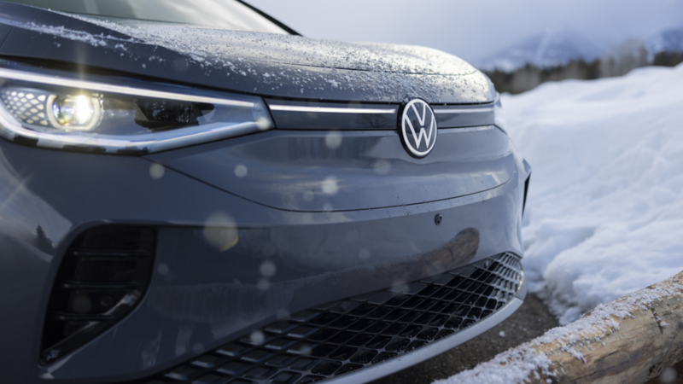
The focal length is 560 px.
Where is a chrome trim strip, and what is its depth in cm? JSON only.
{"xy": [328, 108], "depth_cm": 124.2}
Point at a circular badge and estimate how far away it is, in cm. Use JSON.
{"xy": [418, 128], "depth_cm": 136.8}
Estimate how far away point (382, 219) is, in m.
1.253
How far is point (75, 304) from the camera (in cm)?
103.9
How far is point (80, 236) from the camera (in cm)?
102.3
